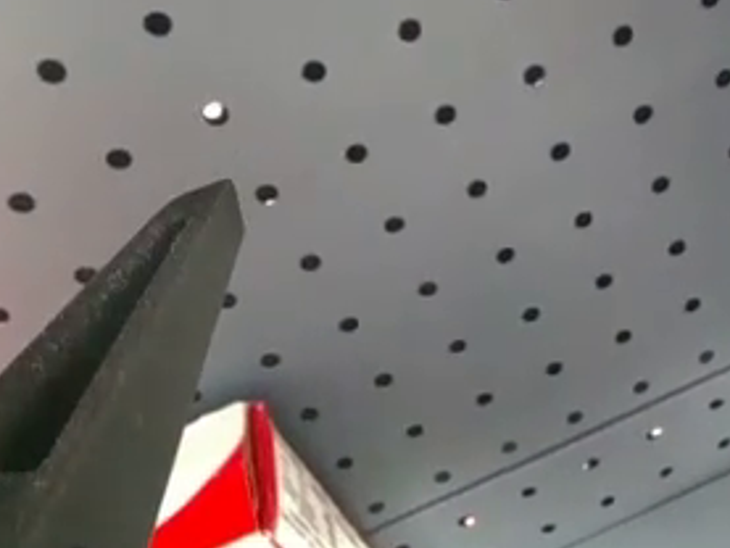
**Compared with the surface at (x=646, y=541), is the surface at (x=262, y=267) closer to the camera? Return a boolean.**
true

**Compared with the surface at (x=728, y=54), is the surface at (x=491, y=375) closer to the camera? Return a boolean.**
false

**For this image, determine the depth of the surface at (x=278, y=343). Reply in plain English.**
Looking through the camera, the surface at (x=278, y=343) is about 24 cm away.

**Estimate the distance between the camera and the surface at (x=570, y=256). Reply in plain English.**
The surface at (x=570, y=256) sits 25 cm from the camera.

